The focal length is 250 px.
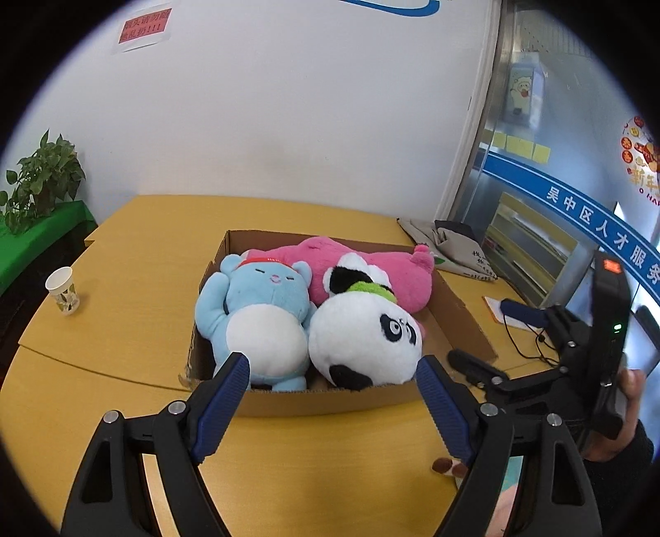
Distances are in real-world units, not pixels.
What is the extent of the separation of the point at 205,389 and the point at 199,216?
736 millimetres

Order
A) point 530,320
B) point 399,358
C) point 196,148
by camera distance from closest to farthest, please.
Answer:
1. point 530,320
2. point 399,358
3. point 196,148

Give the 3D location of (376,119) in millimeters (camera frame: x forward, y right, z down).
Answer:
(780, 168, -613)

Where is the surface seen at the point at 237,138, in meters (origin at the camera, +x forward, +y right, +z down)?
(0.740, -0.330, -0.522)

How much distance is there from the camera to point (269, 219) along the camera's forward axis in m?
0.75

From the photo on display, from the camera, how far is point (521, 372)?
427 mm

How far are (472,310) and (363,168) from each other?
0.65m

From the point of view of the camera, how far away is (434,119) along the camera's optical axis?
792mm

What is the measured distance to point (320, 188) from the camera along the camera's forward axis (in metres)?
0.92

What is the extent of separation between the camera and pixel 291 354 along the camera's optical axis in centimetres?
27.6

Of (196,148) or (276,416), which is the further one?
(196,148)

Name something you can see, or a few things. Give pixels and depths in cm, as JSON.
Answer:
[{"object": "cardboard box", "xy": [322, 399], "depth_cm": 25.6}]

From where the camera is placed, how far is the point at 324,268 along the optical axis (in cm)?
39.2

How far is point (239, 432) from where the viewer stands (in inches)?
10.04

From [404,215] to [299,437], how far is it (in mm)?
989

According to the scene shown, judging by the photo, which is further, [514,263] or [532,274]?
[514,263]

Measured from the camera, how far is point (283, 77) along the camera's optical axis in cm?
63.3

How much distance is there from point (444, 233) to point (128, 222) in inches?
39.94
